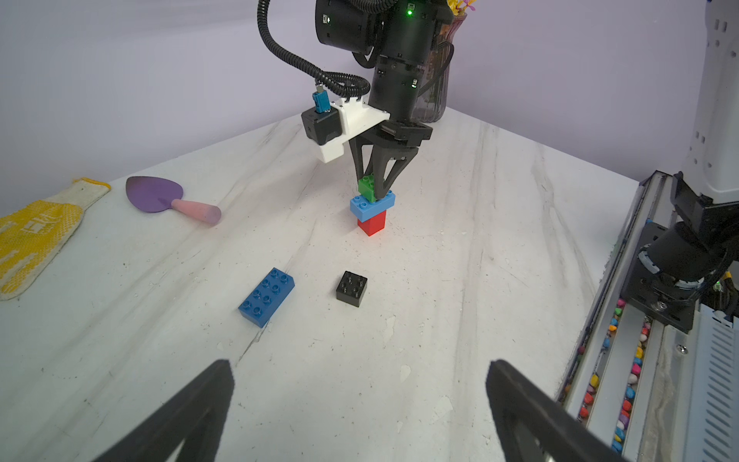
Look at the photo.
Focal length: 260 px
Q1. Given the gripper's current pointing direction, how far ahead of the fingertips is the light blue bar at (x=370, y=205)? Roughly is fine.
A1. 12 inches

